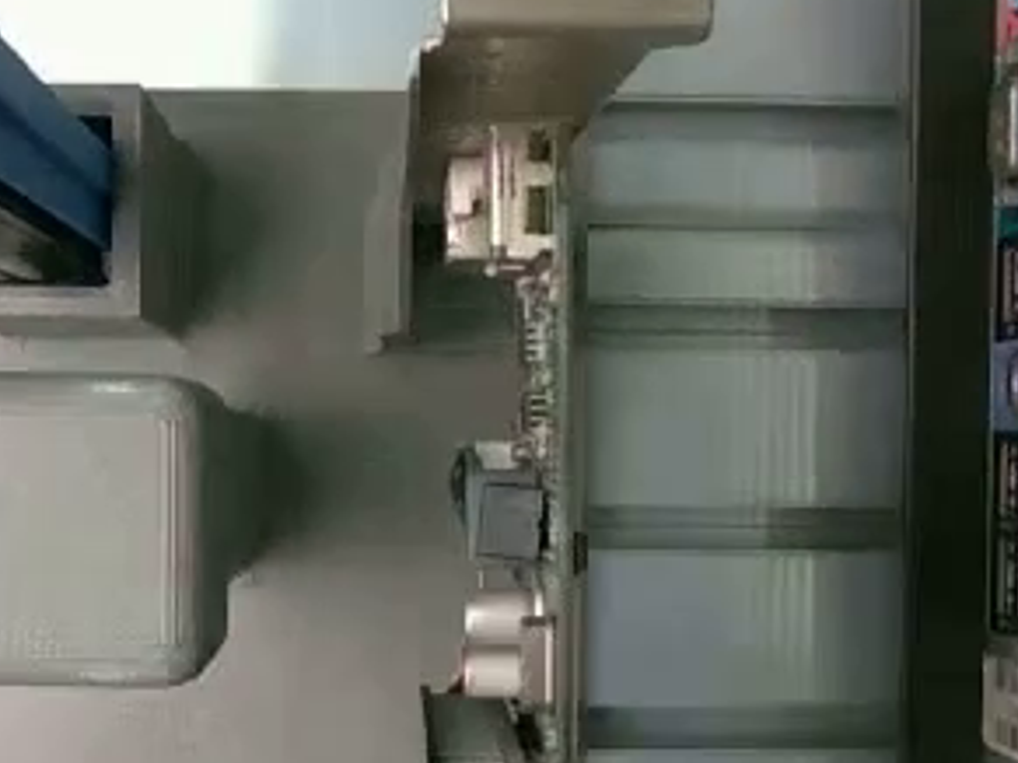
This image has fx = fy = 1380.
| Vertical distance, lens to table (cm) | 27 |
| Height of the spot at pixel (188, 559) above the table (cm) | 15 |
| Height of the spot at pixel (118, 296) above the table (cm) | 5 |
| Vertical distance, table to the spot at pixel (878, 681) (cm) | 0 |
